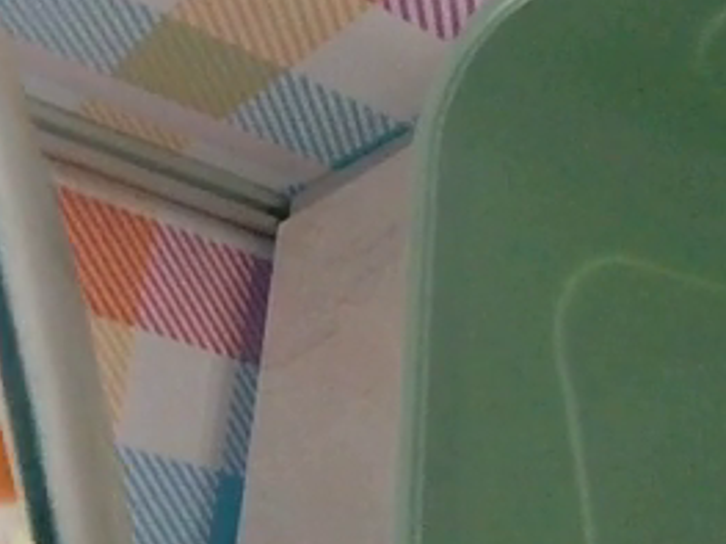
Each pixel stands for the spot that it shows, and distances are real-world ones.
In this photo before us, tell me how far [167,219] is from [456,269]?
55.3cm

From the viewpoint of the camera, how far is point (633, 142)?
31.3cm

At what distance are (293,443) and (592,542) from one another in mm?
432

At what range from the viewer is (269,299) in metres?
0.78

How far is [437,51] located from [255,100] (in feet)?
0.43

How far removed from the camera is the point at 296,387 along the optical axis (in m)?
0.71

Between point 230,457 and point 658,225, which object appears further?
point 230,457

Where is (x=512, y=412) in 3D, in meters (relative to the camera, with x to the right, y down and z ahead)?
(0.036, 0.035, 0.280)

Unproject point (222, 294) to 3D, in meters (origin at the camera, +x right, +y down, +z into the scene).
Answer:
(-0.108, 0.017, 0.831)

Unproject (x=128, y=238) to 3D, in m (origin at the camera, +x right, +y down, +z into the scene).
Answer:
(-0.174, -0.025, 0.794)

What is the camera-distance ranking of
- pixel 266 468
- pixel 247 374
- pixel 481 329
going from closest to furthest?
pixel 481 329 → pixel 266 468 → pixel 247 374

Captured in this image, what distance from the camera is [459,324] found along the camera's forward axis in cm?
28.6

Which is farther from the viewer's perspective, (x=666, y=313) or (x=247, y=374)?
(x=247, y=374)

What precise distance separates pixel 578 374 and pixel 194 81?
46.6 cm

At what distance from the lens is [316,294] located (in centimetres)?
73.3

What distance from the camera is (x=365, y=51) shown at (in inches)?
25.81

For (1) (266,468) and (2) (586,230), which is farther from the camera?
(1) (266,468)

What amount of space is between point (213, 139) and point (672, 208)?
19.43 inches

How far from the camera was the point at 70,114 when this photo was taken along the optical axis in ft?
2.47

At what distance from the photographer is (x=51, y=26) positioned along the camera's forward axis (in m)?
0.66

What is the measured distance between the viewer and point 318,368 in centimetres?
70.2

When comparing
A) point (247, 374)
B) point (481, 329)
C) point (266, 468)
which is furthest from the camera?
point (247, 374)

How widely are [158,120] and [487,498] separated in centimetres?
53.9
